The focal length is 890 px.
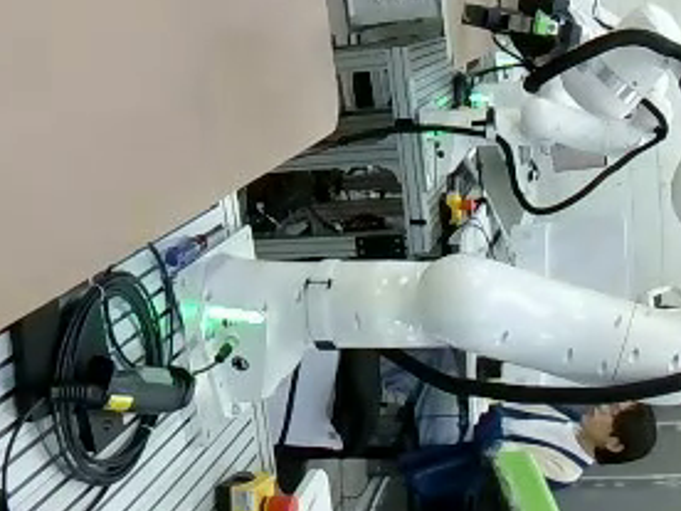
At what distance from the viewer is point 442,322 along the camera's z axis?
1.075m

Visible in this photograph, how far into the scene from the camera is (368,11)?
11.656 ft

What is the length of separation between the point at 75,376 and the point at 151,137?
10.06 inches

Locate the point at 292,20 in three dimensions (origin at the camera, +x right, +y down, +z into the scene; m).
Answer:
(-0.070, -0.364, 1.360)

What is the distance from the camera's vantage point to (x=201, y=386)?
1.125m

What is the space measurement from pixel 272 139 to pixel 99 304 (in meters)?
0.415

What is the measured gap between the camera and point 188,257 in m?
1.122

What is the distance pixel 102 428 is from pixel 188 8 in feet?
1.568

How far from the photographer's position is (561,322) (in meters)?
1.049

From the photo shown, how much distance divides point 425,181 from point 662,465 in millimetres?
2538

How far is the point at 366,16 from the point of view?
3563 millimetres

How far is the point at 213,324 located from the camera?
43.95 inches

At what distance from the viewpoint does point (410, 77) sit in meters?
2.701

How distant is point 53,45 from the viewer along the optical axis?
70.0cm

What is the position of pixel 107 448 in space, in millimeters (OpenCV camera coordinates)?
(-254, 216, 954)

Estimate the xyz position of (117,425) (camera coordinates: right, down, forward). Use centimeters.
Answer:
(-24.2, 19.0, 95.2)

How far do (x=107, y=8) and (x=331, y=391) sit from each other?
71.89 inches
